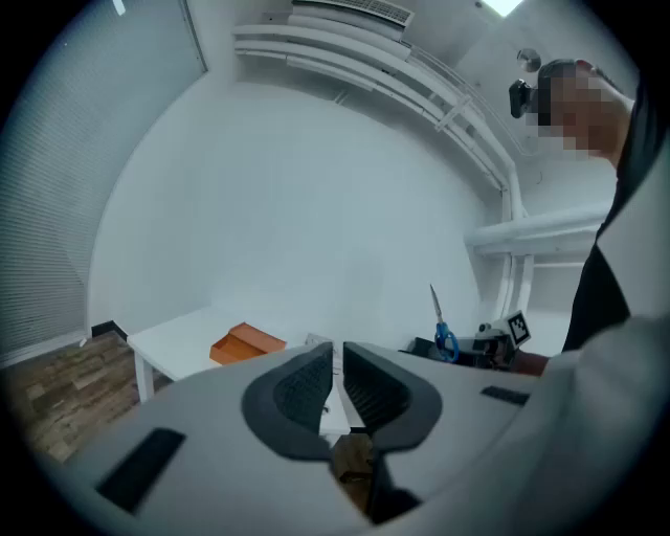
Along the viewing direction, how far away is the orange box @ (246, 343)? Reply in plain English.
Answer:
The distance from the camera to the orange box @ (246, 343) is 562 mm.
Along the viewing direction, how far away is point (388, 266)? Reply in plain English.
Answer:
The distance from the camera to point (388, 266) is 1020 mm.
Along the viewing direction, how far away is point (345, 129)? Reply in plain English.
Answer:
The distance from the camera to point (345, 129) is 997 mm.
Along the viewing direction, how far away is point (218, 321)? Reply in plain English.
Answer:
The distance from the camera to point (218, 321) is 694 mm.
